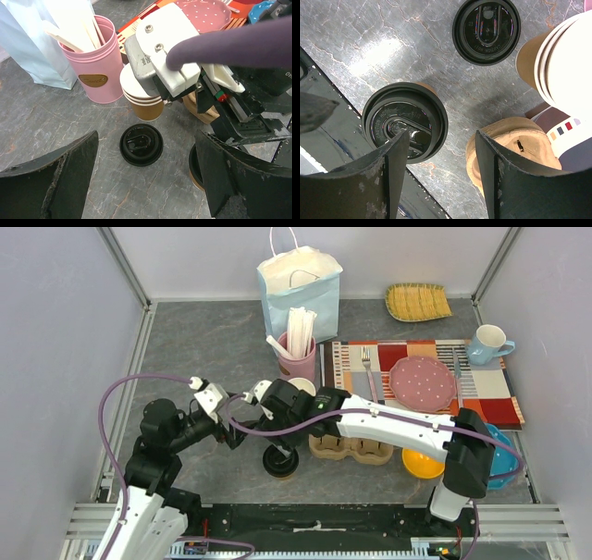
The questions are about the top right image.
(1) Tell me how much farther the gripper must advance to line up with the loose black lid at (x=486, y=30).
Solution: 139 mm
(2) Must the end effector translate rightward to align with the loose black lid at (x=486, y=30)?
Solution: Yes
